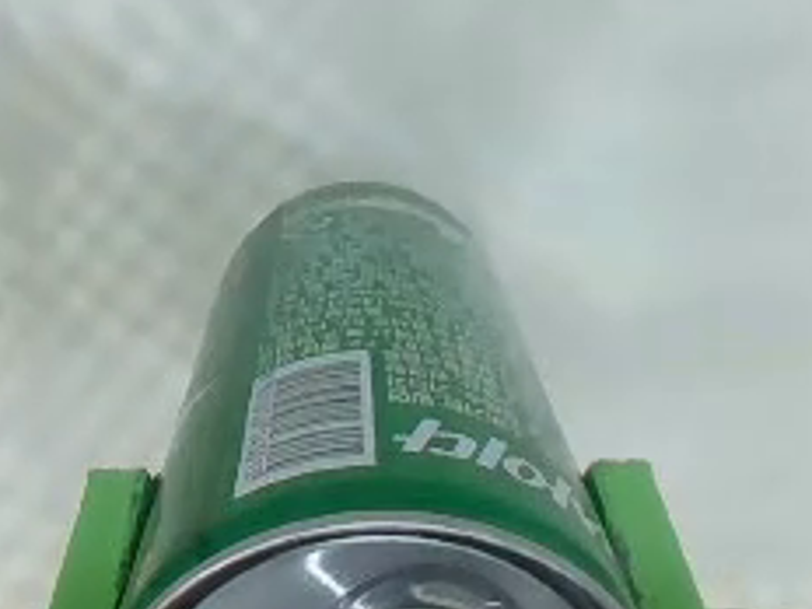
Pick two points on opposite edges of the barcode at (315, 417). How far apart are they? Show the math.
Physical span ~ 1.2 cm
Endpoints: (246, 434), (369, 404)
Apparent span = sqrt((369 - 246)**2 + (434 - 404)**2) = 127 px
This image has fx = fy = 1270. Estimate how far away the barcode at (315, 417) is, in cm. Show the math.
Distance from the camera = focal length * physical span / apparent span = 1270 * 1.2 / 127 = 12.0 cm
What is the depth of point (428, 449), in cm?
11.5
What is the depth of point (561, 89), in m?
0.223
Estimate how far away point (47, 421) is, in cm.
23.6
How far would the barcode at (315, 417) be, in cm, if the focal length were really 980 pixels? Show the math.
Distance from the camera = focal length * physical span / apparent span = 980 * 1.2 / 127 = 9.3 cm
